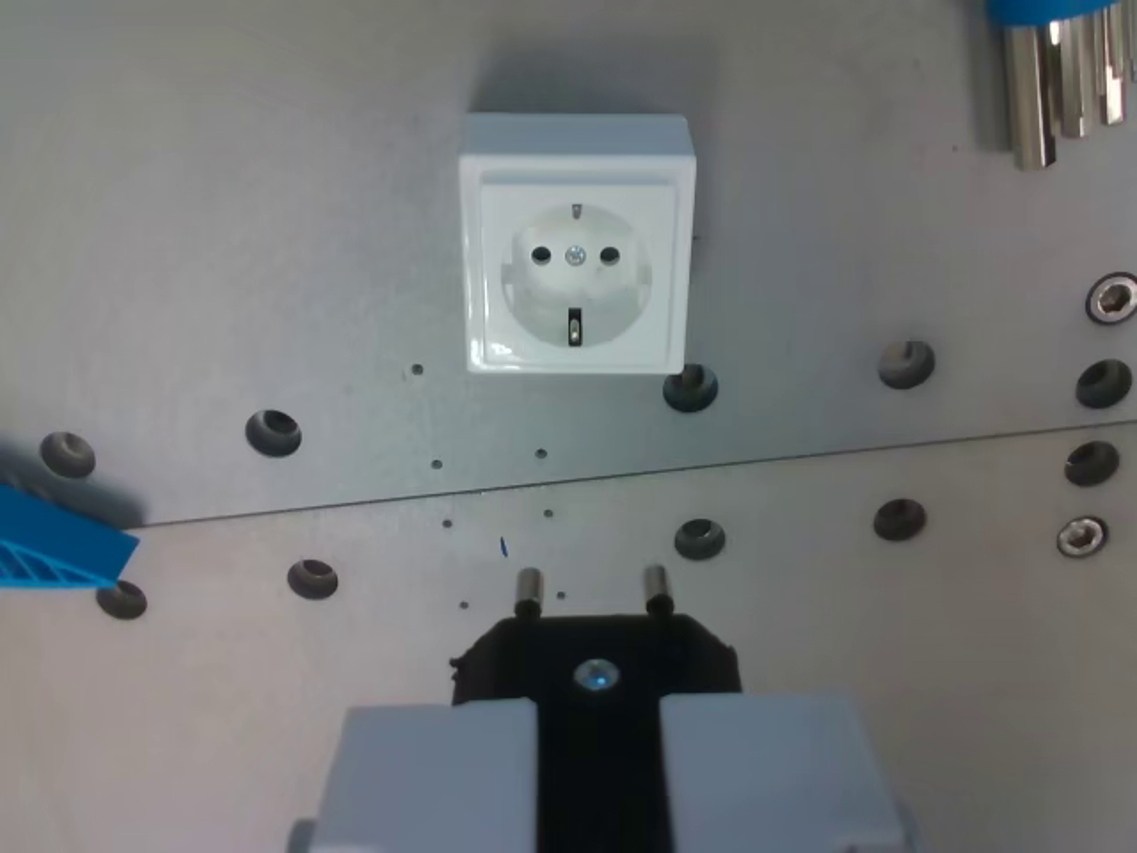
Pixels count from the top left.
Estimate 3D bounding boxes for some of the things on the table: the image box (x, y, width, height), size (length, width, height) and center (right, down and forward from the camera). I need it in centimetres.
1. white power socket: [460, 114, 236, 261]; [6.1, 5.9, 5.3]; [0.2, -5.4, 30.1] cm

